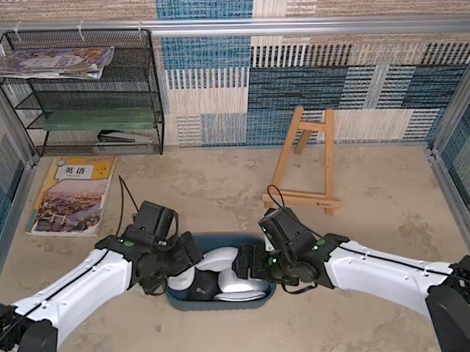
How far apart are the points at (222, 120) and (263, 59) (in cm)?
21.9
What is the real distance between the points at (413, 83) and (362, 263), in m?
0.711
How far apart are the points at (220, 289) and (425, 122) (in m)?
0.767
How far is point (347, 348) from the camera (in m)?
0.870
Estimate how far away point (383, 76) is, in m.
1.098
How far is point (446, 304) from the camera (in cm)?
47.6
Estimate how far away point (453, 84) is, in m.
1.110
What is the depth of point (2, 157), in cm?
112.6
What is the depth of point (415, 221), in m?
1.064
